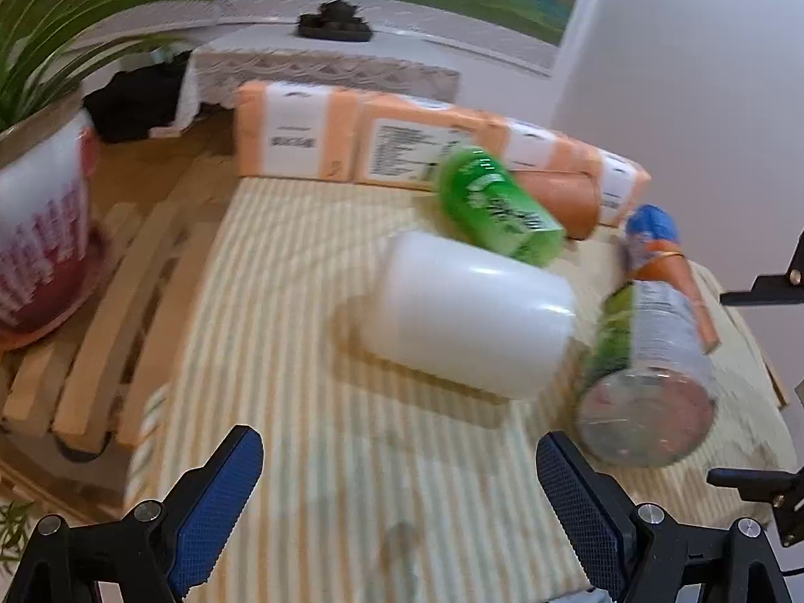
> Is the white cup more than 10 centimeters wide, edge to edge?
no
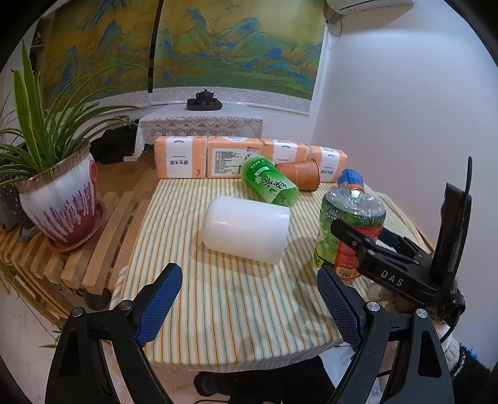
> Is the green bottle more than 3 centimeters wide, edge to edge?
yes
